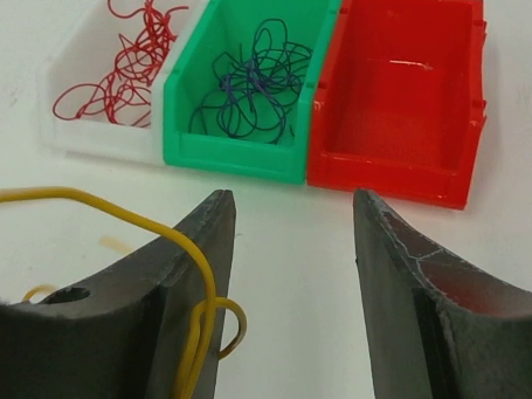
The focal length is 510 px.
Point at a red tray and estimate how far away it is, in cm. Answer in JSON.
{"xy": [396, 122], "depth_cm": 45.3}
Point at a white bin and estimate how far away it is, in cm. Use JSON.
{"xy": [87, 136], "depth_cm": 43.1}
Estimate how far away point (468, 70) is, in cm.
38.6
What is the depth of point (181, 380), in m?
0.08
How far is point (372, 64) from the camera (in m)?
0.49
